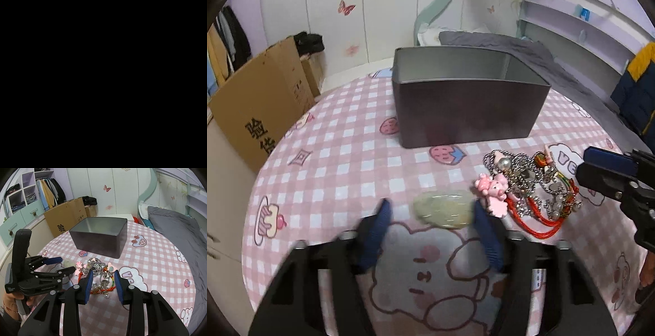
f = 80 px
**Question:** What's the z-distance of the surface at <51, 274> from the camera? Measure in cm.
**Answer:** 11.9

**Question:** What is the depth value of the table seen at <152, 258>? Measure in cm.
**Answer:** 17.5

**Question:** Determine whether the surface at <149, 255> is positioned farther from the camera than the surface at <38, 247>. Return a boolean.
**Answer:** False

